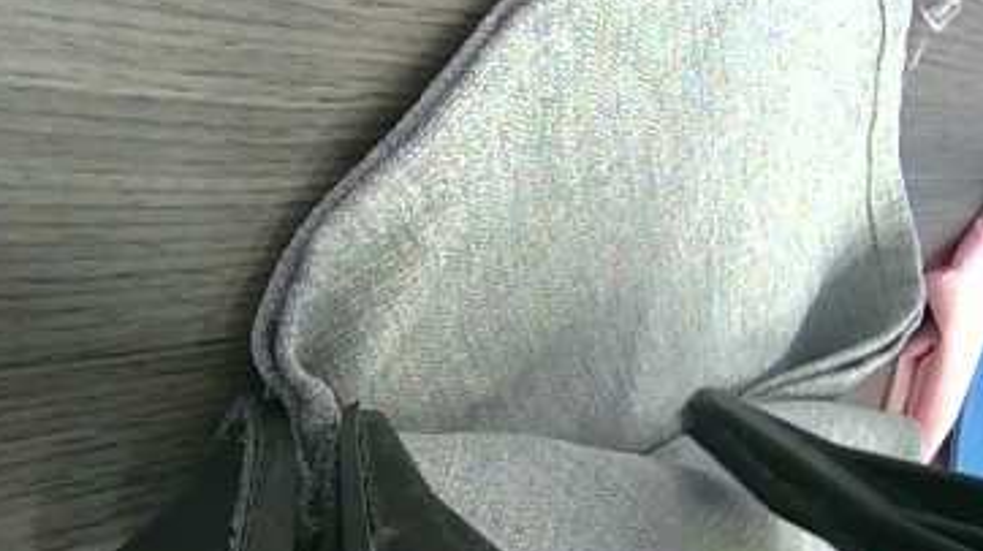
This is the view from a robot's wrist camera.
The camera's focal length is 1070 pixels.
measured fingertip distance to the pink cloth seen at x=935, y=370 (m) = 0.305
